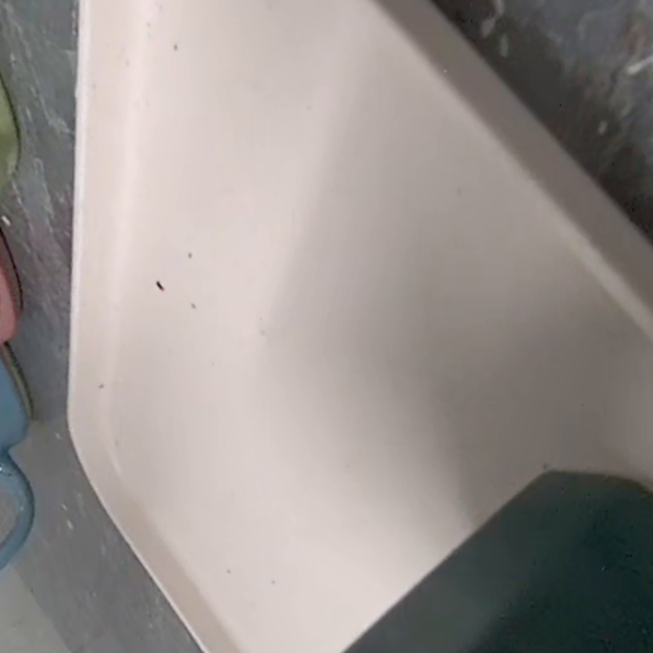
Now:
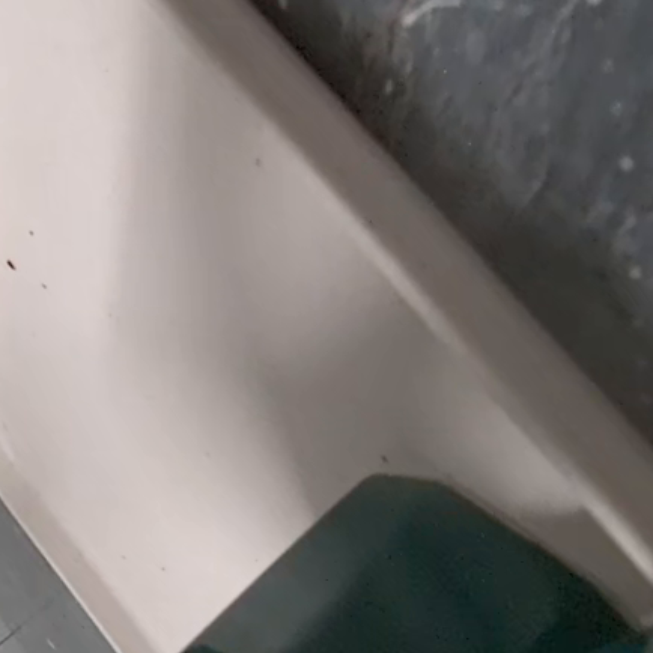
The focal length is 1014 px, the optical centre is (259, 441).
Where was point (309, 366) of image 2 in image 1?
[490, 374]
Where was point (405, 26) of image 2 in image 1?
[628, 74]
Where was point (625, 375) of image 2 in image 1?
out of view
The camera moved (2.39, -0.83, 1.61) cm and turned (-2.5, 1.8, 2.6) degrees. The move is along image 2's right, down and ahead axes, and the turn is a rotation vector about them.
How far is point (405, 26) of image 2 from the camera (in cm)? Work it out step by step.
Match in image 1: (628, 74)
Lens distortion: small, but non-square pixels can throw off triangulation
Estimated depth ≈ 10.9 cm
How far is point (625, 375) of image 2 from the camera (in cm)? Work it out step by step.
Match in image 1: out of view, so can't triangulate
Estimated depth ≈ 11.2 cm
